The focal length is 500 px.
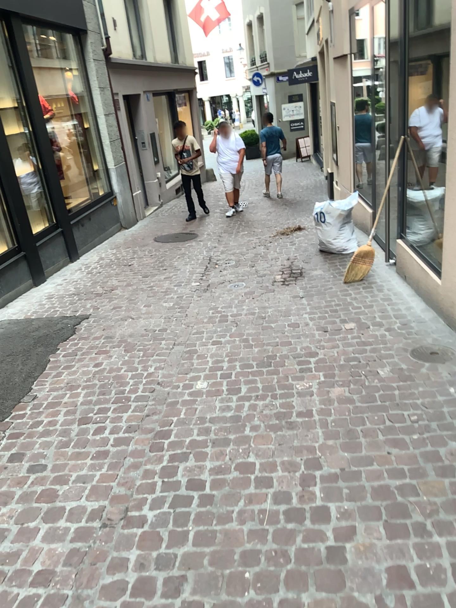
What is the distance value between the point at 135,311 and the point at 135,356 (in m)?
1.01

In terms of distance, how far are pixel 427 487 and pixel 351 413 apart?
647mm

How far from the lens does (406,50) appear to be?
4145 millimetres

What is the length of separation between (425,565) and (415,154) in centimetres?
360

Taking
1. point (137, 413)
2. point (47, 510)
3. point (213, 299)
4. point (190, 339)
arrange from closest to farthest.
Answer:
point (47, 510), point (137, 413), point (190, 339), point (213, 299)

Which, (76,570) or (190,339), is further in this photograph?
(190,339)

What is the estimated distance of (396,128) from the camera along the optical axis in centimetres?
441

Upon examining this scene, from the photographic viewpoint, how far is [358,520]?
2.02 m

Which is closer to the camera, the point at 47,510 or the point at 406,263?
the point at 47,510

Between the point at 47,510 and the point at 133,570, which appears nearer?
the point at 133,570

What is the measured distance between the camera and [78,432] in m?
2.90

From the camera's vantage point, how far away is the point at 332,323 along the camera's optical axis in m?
3.97

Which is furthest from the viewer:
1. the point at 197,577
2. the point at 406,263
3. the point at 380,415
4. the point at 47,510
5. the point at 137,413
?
the point at 406,263

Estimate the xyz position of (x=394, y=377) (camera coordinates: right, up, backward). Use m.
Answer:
(1.01, -0.49, -3.05)

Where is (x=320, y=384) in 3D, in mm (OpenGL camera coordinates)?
(573, -535, -3082)

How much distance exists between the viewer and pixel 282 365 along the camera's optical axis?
11.1 feet

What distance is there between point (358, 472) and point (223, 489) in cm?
62

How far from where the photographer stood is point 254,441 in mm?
2611

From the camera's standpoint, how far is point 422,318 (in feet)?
12.6

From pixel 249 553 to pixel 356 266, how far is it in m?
3.33

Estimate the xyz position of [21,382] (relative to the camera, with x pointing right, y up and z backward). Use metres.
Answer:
(-1.46, -0.61, -3.59)

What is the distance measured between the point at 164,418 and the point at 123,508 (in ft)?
2.42

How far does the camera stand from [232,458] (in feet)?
8.20
